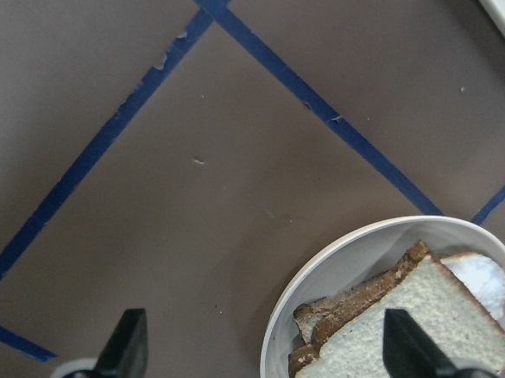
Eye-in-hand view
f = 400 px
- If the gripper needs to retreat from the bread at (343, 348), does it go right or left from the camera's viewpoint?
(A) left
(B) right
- A
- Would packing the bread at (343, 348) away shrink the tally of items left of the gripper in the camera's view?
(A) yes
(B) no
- B
